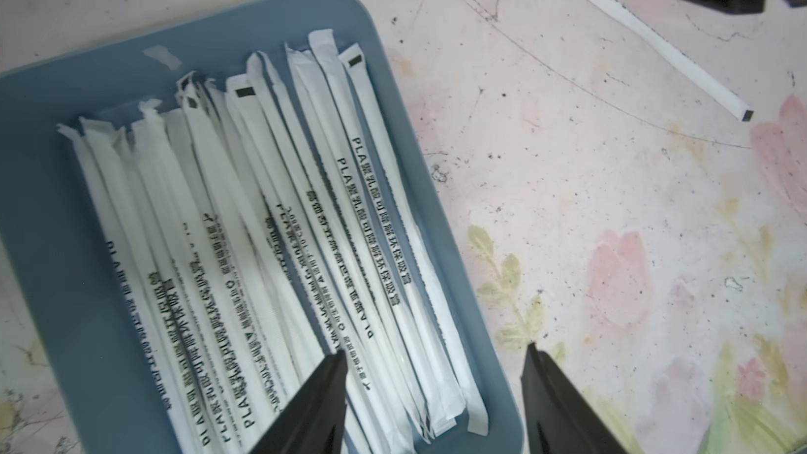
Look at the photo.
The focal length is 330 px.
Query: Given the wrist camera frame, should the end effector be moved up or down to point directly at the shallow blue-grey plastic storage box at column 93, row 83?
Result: up
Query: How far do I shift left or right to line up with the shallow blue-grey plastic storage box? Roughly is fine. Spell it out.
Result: seventeen centimetres to the left
